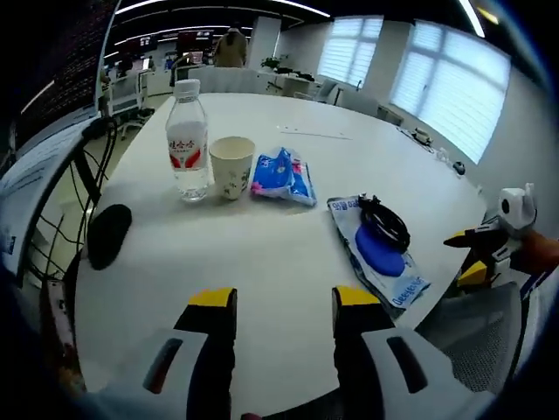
### Before I do anything, I need to know how wide the paper cup @ <232, 166> is.
I'd estimate 5.2 cm.

### Camera distance of the white table @ <263, 255>?
The depth is 22.4 cm.

### For this image, determine the depth of the crinkled blue tissue pack @ <277, 175>.
Depth: 33.7 cm.

